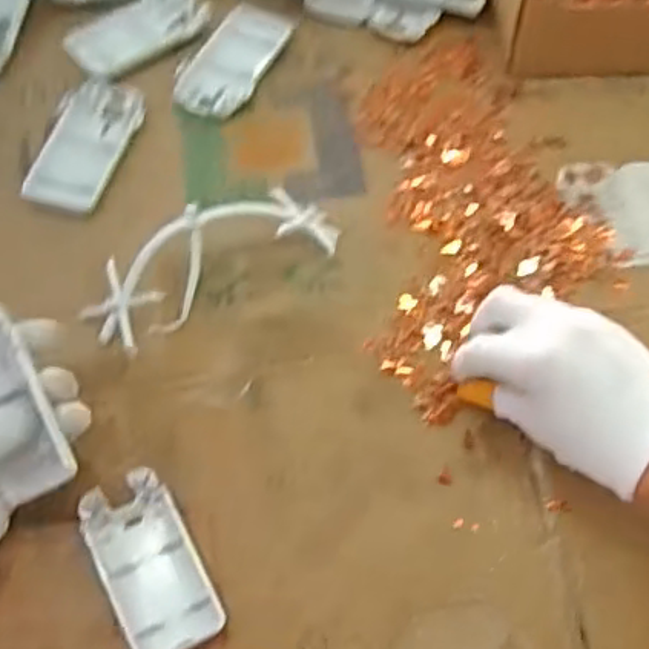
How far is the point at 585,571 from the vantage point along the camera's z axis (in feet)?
1.458

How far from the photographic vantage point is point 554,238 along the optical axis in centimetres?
54.1

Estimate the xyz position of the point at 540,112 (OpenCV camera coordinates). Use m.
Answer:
(0.152, -0.146, 0.591)

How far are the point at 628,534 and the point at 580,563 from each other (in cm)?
3.4

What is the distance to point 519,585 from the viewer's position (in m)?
0.441

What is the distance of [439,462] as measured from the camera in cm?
47.7

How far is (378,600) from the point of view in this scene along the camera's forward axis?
44.3cm

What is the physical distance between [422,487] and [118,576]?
16.2 cm

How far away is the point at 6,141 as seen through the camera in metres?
0.586

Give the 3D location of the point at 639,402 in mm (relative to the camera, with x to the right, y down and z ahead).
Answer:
(156, 39, 407)

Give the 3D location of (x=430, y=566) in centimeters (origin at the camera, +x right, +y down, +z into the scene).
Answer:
(5.8, 12.9, 44.8)

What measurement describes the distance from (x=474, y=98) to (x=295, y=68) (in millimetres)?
124

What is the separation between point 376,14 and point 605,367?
1.099 feet

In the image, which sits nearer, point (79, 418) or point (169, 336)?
point (79, 418)

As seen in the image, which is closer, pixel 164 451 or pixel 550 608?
pixel 550 608

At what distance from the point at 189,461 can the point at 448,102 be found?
0.298 m

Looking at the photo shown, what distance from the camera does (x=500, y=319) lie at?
1.502ft

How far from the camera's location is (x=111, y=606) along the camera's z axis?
44.1cm

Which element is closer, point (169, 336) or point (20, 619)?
point (20, 619)

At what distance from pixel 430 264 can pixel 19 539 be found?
274 millimetres

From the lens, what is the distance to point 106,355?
0.507 m
